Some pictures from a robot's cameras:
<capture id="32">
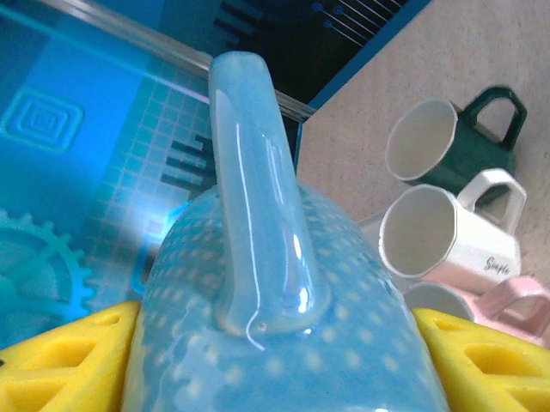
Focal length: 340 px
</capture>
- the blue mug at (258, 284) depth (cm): 5.6
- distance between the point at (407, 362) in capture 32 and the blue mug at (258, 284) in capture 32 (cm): 3.0
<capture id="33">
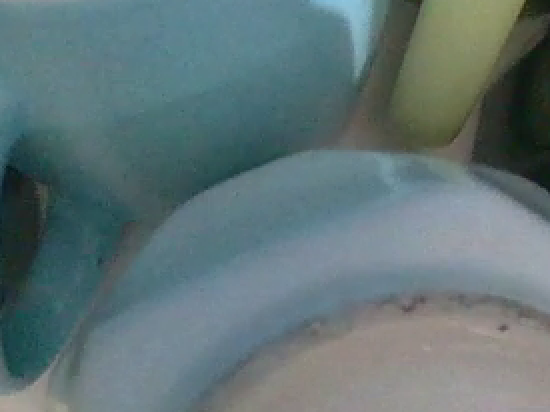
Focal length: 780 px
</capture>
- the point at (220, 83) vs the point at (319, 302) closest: point at (319, 302)
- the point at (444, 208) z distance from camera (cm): 6.1
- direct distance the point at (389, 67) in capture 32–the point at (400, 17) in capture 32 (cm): 12.9
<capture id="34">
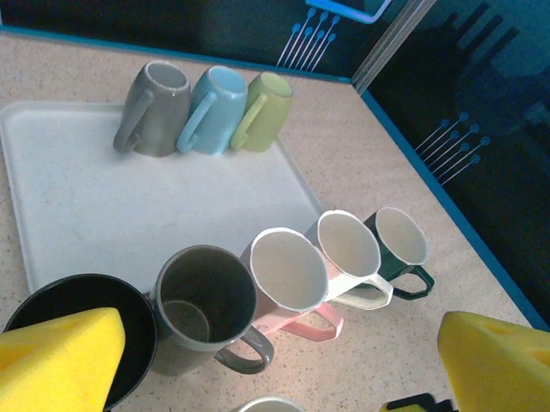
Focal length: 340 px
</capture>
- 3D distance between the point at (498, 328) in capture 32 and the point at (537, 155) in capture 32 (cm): 19.7
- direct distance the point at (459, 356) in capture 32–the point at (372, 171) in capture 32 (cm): 50.8
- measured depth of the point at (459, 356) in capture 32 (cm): 6.8
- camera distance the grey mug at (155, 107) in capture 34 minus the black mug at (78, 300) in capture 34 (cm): 14.2
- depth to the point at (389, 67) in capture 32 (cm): 60.1
